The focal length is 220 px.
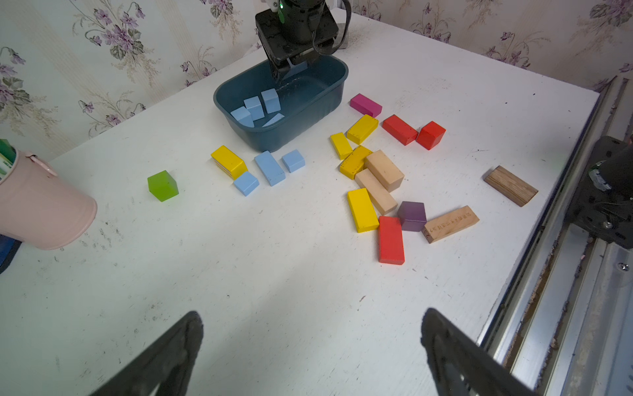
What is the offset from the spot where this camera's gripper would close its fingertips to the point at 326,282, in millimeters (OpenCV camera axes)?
(17, 56, 194)

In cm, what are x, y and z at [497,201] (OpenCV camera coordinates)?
(27.9, 1.0, 33.6)

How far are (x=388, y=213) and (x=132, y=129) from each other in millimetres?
536

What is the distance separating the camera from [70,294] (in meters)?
0.298

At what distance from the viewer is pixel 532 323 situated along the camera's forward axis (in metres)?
0.253

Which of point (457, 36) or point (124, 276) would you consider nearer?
point (124, 276)

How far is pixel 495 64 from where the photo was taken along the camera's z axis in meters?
0.517

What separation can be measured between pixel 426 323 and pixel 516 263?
0.297 m

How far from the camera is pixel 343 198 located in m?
0.353

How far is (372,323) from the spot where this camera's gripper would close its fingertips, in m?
0.203

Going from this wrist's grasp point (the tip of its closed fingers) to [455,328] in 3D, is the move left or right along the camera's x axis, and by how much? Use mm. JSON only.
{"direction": "right", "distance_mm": 51}

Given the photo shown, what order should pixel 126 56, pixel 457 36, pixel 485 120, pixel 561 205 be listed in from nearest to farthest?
pixel 561 205 < pixel 485 120 < pixel 126 56 < pixel 457 36

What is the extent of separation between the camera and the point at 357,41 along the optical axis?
609 mm

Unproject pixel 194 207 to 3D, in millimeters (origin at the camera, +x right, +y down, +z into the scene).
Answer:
(-192, 20, 360)

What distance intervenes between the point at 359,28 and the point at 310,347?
0.746 metres

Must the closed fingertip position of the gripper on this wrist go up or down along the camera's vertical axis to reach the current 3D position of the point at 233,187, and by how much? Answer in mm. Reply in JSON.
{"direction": "up", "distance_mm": 61}

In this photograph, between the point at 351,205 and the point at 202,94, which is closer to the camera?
the point at 351,205

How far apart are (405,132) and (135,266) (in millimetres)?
471

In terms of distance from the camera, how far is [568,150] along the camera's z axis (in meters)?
0.377

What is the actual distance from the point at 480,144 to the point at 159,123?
63.5cm

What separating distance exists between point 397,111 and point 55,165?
674 millimetres

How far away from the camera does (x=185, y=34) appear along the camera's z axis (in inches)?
20.17

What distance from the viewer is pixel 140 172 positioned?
407mm

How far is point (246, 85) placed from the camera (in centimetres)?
45.2

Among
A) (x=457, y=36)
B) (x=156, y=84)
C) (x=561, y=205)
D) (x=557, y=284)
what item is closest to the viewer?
(x=557, y=284)

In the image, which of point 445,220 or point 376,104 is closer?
point 445,220

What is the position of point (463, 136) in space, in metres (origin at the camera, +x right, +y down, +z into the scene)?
(0.275, -0.099, 0.406)
